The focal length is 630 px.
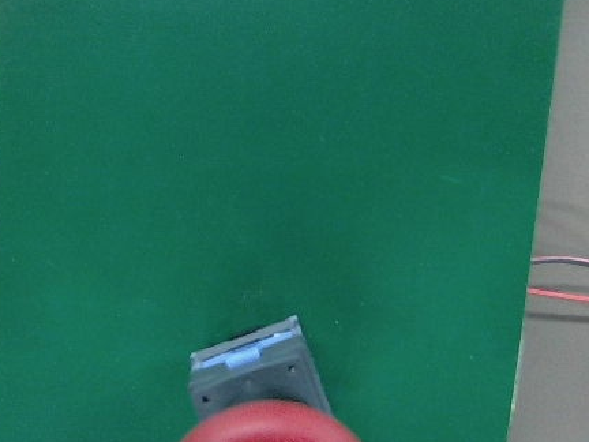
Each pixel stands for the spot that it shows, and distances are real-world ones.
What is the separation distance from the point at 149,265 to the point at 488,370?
9.7 centimetres

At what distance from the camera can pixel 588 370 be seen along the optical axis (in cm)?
25.3

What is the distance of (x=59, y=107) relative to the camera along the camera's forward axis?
16.7 cm

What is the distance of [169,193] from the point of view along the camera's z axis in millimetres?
170

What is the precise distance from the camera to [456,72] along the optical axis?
0.170 m

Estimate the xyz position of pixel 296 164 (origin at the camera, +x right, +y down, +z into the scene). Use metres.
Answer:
(0.000, -0.015, 0.171)

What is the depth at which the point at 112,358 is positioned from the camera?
0.565ft

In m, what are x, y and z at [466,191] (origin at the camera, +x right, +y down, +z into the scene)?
(0.046, -0.008, 0.172)

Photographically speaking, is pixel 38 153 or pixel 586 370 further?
pixel 586 370

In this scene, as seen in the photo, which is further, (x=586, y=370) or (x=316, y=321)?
(x=586, y=370)

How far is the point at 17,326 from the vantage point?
17.0cm

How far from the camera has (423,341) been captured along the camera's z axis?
0.174 meters

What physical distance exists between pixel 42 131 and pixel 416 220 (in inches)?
4.03

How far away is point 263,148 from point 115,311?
0.060 metres

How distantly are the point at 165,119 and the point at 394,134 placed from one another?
2.39 inches

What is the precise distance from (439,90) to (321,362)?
0.079 m

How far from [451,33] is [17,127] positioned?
0.117 metres

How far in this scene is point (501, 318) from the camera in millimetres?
173

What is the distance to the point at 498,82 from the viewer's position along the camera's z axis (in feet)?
0.558

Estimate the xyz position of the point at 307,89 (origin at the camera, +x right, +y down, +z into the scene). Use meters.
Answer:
(0.003, -0.035, 0.169)
